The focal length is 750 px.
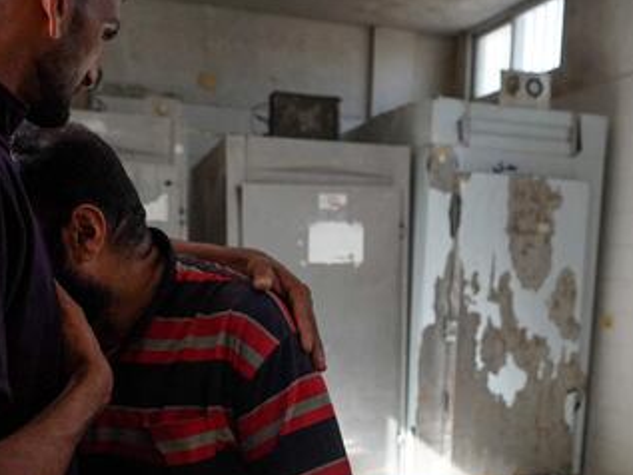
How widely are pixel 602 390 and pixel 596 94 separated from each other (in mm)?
1701

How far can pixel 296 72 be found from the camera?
19.4ft

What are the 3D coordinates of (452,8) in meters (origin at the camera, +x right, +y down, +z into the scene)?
(0.97, -1.57, 5.44)

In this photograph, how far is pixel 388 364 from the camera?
153 inches

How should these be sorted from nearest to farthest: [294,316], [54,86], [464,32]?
1. [54,86]
2. [294,316]
3. [464,32]

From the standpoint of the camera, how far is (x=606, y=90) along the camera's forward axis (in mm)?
4243

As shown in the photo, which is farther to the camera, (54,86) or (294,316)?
(294,316)

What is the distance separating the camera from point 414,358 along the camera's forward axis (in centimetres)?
387

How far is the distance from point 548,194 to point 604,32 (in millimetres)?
1105

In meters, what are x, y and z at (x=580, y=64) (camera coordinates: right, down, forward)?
(1.59, -1.02, 4.52)

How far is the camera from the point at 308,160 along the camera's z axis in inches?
151

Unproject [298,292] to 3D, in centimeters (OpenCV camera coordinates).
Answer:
(-2, 8, 112)

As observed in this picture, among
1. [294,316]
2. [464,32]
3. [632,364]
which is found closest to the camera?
[294,316]

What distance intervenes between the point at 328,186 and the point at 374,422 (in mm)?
1234

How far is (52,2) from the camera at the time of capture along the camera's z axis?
83 cm

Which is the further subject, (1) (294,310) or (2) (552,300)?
(2) (552,300)

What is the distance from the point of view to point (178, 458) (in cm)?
92

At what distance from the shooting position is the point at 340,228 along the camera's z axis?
3838 millimetres

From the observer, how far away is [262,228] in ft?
12.3

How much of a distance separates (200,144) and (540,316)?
7.86 feet

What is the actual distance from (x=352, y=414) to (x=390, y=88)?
121 inches

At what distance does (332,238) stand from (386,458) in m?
1.19

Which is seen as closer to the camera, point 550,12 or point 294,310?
point 294,310
